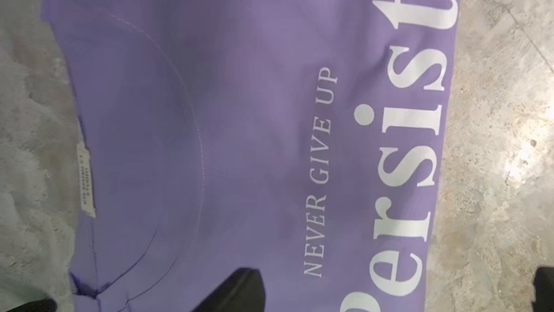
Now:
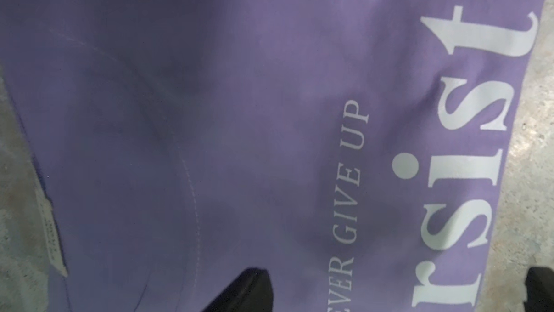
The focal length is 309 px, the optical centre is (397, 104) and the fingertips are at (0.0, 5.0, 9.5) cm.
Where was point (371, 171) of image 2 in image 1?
[338, 121]
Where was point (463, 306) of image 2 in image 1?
[416, 240]
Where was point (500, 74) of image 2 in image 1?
[434, 43]
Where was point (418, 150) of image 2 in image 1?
[373, 102]
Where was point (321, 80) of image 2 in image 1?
[301, 51]
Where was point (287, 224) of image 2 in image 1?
[274, 168]
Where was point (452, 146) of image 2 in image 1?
[401, 101]
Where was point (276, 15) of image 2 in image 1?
[269, 2]
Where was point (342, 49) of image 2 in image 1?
[317, 28]
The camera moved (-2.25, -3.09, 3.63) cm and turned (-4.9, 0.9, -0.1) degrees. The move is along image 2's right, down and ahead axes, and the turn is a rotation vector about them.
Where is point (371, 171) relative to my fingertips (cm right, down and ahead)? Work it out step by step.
Same point in image 1: (338, 121)
Lens distortion: small
With the camera's turn undone = (338, 121) rotated by (4.9, -0.9, 0.1) degrees = (333, 94)
Disparity in y = 94 - 171 = -77 px
Pixels from centre = 94 - 104 = -10 px
Depth = (focal length * move down - pixels from centre * move ahead) / disparity = (309 * (-3.09) - (-10) * 3.63) / (-77) = (-954.81 - (-36.3)) / (-77) = -918.51 / (-77) = 11.9 cm
Right of the camera ~ -1.0 cm
Down from the camera ~ 2.4 cm
Offset = (right, down, depth) - fingertips = (-1.0, 2.4, 11.9) - (0.0, 5.0, 9.5) = (-1.0, -2.6, 2.4) cm
If I closed now, would that point be between the fingertips? no
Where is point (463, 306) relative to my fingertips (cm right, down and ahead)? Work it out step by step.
Same point in image 1: (416, 240)
Lens distortion: small
With the camera's turn undone = (416, 240) rotated by (4.9, -0.9, 0.1) degrees = (410, 209)
Disparity in y = 209 - 306 = -97 px
Pixels from centre = 209 - 104 = 105 px
Depth = (focal length * move down - pixels from centre * move ahead) / disparity = (309 * (-3.09) - 105 * 3.63) / (-97) = (-954.81 - 381.15) / (-97) = -1335.96 / (-97) = 13.8 cm
Right of the camera ~ 3.0 cm
Down from the camera ~ 8.5 cm
Offset = (right, down, depth) - fingertips = (3.0, 8.5, 13.8) - (0.0, 5.0, 9.5) = (3.0, 3.5, 4.3) cm
If I closed now, would that point be between the fingertips? no
